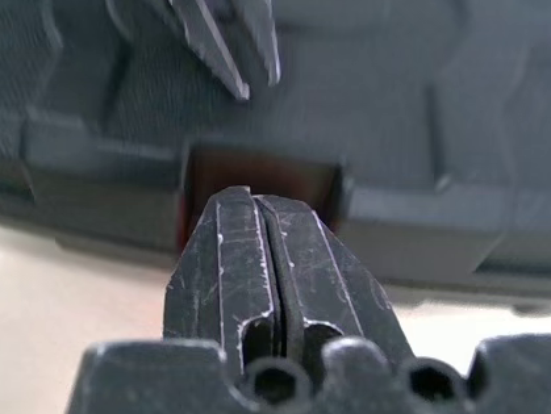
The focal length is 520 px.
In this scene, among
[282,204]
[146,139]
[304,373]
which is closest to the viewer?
[304,373]

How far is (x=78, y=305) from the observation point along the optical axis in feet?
0.52

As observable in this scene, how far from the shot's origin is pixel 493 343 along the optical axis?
0.194 ft

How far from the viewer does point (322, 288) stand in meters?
0.07

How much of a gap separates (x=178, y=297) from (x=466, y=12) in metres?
0.13

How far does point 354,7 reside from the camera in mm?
146

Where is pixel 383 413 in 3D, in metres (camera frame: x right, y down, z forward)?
(0.010, 0.019, 0.050)

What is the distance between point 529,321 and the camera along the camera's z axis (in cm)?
16.4

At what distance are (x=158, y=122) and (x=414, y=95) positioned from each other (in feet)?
0.20

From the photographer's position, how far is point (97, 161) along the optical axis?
11.6cm

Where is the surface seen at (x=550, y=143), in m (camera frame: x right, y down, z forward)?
(0.066, -0.015, 0.133)

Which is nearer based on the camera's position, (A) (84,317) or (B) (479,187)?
(B) (479,187)

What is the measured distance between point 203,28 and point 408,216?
0.210ft

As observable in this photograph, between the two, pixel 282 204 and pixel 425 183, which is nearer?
pixel 282 204

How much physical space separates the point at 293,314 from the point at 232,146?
6.2cm

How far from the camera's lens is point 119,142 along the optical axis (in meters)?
0.12

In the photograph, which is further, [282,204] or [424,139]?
[424,139]

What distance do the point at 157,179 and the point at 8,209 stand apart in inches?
1.80

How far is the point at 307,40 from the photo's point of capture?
0.432 ft

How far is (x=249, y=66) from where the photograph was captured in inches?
5.06

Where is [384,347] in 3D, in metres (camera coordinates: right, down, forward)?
(0.013, 0.016, 0.063)

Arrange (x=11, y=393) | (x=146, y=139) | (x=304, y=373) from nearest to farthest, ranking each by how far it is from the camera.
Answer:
(x=304, y=373)
(x=146, y=139)
(x=11, y=393)
